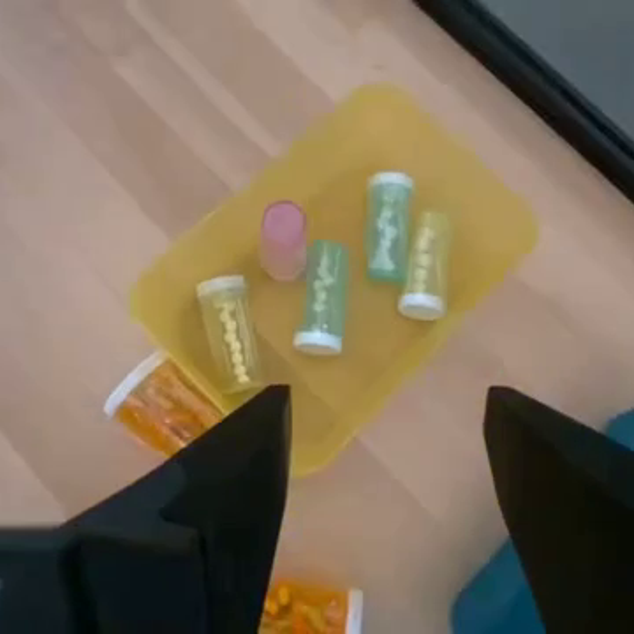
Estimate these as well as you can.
[request] Starting at the middle of the photo, does the path to the white cap at pixel (x=418, y=305) head towards or away from the left border?
[reply] Away from
[request] To hold on to the white cap at pixel (x=418, y=305) with a single half-width crop, which side should I cut away, left or right?
[reply] Left
